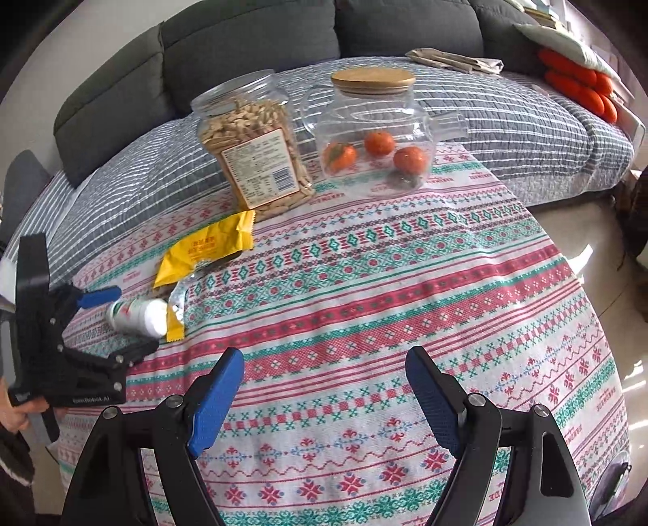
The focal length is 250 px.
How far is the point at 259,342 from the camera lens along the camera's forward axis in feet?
0.620

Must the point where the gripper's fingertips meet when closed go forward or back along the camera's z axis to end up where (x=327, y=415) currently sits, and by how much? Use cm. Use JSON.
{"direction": "forward", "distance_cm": 2.3}

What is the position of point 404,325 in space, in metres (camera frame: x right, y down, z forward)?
(0.058, 0.030, 0.176)

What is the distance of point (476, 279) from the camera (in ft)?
0.601

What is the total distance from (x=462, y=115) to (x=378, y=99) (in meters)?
0.229

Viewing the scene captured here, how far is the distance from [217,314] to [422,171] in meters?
0.263

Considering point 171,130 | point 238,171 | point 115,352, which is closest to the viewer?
point 115,352

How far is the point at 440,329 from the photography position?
0.554ft

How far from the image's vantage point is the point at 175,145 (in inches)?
15.29

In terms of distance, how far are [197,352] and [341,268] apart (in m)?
0.145

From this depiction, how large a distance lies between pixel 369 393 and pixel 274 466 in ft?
0.283

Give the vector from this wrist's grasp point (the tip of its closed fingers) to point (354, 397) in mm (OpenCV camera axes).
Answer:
(19, 40, 27)

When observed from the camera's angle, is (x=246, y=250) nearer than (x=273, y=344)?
No

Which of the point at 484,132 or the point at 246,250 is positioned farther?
the point at 484,132

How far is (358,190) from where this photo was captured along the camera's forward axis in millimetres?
261

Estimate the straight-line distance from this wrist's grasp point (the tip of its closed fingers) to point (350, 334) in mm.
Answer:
54

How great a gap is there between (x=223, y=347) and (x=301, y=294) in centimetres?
7.9

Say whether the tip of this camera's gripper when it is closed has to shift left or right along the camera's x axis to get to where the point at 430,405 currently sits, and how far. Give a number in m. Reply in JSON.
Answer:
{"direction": "right", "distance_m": 0.038}

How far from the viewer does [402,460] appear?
127mm

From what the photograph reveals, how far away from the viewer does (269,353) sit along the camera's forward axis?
0.601 feet

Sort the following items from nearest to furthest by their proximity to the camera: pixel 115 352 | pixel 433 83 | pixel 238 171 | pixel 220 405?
pixel 220 405, pixel 115 352, pixel 238 171, pixel 433 83

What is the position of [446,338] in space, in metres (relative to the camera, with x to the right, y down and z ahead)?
(0.088, 0.040, 0.164)

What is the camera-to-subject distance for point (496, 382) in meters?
0.139

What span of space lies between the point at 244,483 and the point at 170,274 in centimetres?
21.3

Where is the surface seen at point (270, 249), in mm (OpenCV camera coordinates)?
(-53, -34, 238)

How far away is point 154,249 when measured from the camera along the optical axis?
283mm

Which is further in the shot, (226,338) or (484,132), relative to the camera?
(484,132)
